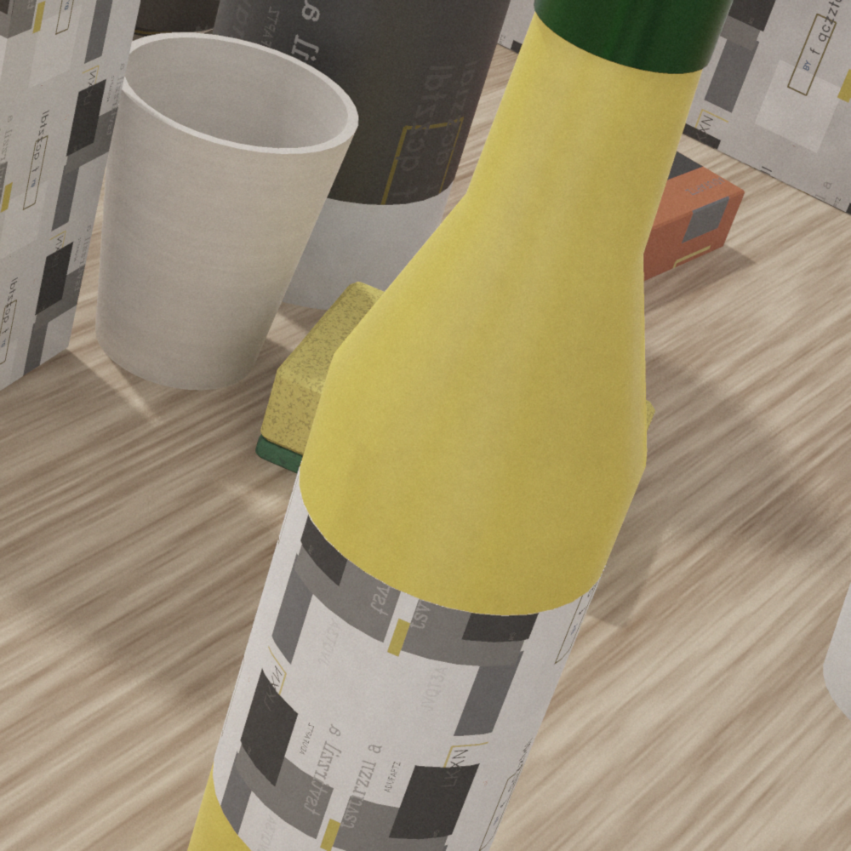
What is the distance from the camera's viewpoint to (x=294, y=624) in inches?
14.75

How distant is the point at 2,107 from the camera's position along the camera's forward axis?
0.499 metres

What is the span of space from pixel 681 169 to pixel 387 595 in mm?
434

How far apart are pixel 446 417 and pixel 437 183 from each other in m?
0.318

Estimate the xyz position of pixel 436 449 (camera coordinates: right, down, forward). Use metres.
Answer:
(0.002, 0.004, 0.343)

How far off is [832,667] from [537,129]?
0.277m

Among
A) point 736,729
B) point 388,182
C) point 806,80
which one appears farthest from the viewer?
point 806,80

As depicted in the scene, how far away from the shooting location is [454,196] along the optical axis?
0.748 m

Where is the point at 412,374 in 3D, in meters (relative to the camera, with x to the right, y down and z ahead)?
(-0.002, -0.009, 0.344)

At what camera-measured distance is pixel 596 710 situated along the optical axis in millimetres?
528

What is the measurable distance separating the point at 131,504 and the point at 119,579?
0.107 ft

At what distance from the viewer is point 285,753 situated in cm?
38.5

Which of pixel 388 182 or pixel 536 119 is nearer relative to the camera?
pixel 536 119

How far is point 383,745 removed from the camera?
1.227 ft

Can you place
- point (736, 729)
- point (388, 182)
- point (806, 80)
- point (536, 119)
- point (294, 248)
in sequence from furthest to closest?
point (806, 80)
point (388, 182)
point (294, 248)
point (736, 729)
point (536, 119)

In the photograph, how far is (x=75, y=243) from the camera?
1.871 feet

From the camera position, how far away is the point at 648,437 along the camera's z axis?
0.646 meters

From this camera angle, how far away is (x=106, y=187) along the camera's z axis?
0.578 metres

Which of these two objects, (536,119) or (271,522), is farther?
(271,522)

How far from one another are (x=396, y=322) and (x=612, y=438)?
4.2cm

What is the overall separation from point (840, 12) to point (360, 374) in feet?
1.655

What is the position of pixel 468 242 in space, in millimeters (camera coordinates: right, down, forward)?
(7, -31, 340)
